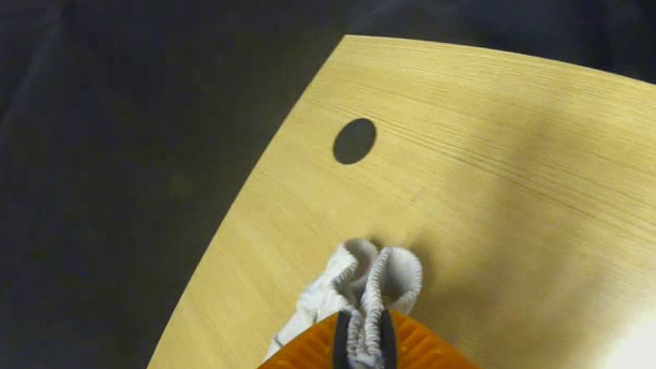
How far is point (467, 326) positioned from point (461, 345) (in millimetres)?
16

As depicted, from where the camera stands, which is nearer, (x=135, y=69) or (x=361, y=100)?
(x=135, y=69)

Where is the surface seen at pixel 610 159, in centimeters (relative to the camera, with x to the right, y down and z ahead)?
(19.4, -1.7, 17.7)

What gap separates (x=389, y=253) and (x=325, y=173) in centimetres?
18.2

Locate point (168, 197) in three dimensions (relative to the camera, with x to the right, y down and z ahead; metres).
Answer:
(-0.198, 0.021, 0.395)

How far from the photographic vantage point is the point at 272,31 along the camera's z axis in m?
0.371

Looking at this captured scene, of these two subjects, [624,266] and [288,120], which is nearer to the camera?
[624,266]

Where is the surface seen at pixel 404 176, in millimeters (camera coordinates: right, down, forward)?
(66, -8, 288)

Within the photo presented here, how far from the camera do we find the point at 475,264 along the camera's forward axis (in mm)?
216

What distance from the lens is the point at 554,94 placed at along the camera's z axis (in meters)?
0.225

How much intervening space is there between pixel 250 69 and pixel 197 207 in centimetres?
21.2

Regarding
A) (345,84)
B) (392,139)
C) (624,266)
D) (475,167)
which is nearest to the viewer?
(624,266)

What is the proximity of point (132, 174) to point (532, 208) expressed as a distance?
39.0 cm

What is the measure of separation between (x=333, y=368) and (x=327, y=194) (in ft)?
0.816

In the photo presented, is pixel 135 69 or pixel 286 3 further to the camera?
pixel 286 3

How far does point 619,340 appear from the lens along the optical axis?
0.127 m

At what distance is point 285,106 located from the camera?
0.450 meters

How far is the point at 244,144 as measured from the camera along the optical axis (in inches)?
17.17

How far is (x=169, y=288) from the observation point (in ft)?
1.484

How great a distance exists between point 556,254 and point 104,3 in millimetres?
434

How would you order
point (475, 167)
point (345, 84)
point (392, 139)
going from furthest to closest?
1. point (345, 84)
2. point (392, 139)
3. point (475, 167)

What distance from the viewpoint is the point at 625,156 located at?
170 millimetres

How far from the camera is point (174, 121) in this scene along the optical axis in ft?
1.150
